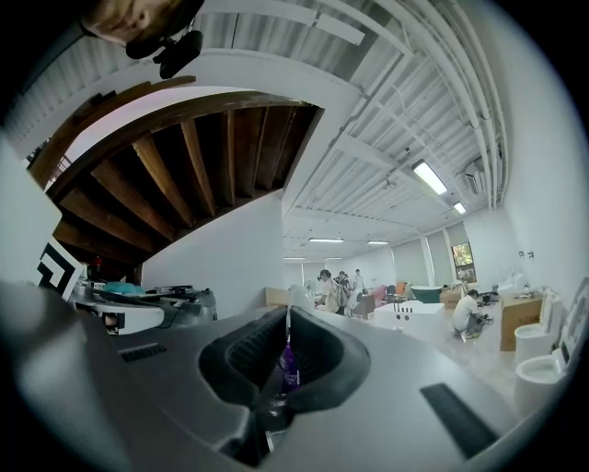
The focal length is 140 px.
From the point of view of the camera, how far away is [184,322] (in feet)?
1.137

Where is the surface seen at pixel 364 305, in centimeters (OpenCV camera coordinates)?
(231.8, 205.7, 382.3)

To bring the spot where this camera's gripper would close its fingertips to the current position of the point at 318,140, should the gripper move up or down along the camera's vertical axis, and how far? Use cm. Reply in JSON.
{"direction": "up", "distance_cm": 97.0}

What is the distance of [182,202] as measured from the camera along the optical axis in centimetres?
107.8

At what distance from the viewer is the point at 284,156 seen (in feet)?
4.867

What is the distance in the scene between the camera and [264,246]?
1.759m

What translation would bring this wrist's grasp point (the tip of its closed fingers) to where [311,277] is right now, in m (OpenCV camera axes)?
(0.977, 1.742, 6.286)

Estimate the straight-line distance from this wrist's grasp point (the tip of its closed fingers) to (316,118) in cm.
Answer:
143.6

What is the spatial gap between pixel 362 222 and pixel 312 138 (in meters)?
3.040

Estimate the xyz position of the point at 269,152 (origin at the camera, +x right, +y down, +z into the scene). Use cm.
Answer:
(-21.8, -87.6, 125.1)

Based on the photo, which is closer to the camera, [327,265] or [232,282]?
[232,282]

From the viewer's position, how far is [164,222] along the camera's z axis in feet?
3.568

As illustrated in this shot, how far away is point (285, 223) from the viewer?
135.54 inches

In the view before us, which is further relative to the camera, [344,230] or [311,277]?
[311,277]

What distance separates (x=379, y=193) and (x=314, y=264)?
15.295 ft

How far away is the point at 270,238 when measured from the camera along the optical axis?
5.974ft

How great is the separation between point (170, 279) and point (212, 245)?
2.035 feet

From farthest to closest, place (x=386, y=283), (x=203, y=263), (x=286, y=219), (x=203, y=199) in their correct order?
(x=386, y=283), (x=286, y=219), (x=203, y=263), (x=203, y=199)

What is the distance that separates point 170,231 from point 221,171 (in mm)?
874

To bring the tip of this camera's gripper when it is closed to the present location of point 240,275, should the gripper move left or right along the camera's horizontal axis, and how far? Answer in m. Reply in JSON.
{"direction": "left", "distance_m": 0.581}

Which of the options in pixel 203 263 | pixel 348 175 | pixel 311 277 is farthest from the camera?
pixel 311 277

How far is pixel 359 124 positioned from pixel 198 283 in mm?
2438

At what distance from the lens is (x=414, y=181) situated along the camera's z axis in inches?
62.26

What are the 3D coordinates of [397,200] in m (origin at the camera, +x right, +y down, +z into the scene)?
(2.301, -0.855, 2.526)

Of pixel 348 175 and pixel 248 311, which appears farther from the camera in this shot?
pixel 348 175

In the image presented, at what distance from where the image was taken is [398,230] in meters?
4.234

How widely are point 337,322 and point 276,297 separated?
155.7 cm
